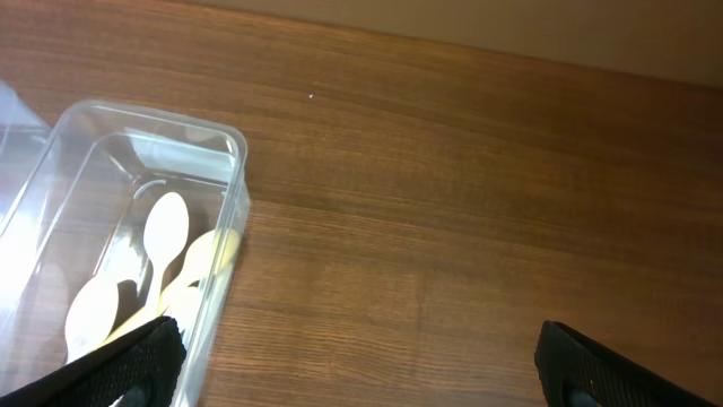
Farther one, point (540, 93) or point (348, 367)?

Point (540, 93).

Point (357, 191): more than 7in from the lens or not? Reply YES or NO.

YES.

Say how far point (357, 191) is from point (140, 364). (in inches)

11.9in.

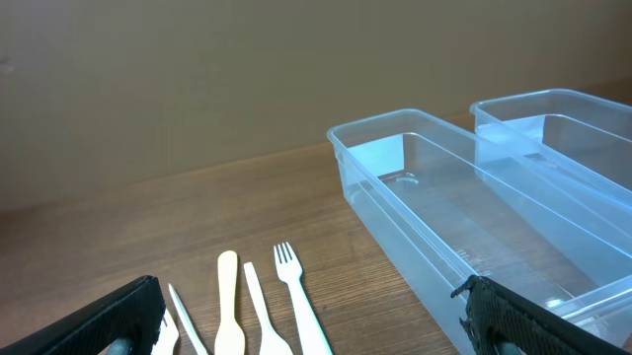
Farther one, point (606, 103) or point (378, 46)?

Point (378, 46).

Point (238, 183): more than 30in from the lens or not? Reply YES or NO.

NO.

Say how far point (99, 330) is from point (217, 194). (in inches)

18.4in.

